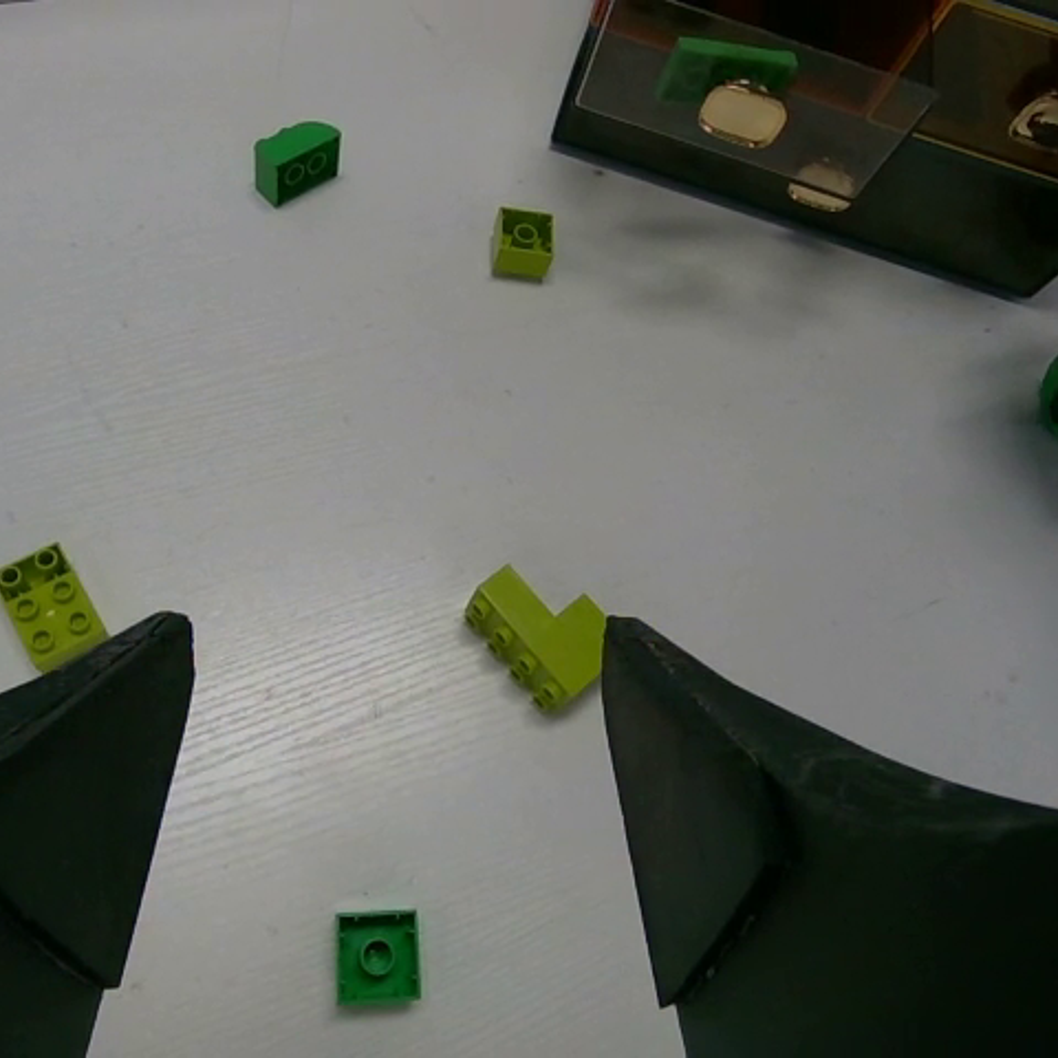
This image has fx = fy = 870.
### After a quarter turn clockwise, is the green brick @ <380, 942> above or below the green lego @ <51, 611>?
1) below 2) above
1

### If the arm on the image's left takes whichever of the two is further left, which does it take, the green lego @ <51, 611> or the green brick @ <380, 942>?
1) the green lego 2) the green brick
1

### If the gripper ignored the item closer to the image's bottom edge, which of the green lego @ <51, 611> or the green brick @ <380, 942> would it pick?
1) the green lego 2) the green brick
1

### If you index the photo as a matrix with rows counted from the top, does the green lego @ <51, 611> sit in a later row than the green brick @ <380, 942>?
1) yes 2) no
2

